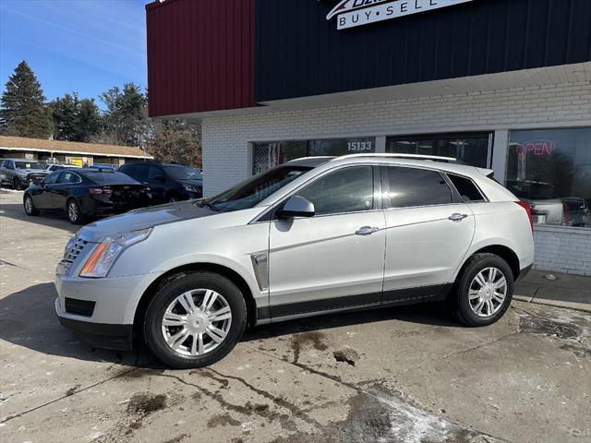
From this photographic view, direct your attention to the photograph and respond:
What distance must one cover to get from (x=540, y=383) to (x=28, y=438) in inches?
144

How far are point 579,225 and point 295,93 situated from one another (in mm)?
5286

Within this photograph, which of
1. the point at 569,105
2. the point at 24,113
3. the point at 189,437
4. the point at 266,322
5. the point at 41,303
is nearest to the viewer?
the point at 189,437

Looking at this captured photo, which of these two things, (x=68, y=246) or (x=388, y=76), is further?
(x=388, y=76)

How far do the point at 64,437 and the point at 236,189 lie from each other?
2.63 meters

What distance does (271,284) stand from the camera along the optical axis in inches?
145

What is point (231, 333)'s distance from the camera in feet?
11.7

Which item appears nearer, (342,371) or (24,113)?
(342,371)

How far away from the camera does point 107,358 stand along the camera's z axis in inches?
146

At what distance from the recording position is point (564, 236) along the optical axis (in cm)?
696

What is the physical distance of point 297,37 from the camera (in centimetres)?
814

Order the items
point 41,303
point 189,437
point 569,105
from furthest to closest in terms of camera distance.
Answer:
point 569,105, point 41,303, point 189,437

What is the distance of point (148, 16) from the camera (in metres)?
11.2

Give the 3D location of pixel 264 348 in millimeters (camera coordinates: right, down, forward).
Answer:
(-281, 1153, 3969)

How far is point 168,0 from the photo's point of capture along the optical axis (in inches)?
422

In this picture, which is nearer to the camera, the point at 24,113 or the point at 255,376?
the point at 255,376

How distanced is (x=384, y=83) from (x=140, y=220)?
490 cm

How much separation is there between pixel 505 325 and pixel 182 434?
3.57 metres

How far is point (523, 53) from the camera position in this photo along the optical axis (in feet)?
19.3

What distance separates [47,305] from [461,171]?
15.9 feet

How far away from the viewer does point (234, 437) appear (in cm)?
270

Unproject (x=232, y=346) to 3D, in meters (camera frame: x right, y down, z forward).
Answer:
(-0.53, 1.04, 3.63)

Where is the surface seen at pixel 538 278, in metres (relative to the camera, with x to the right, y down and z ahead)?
(3.75, 0.88, 6.74)
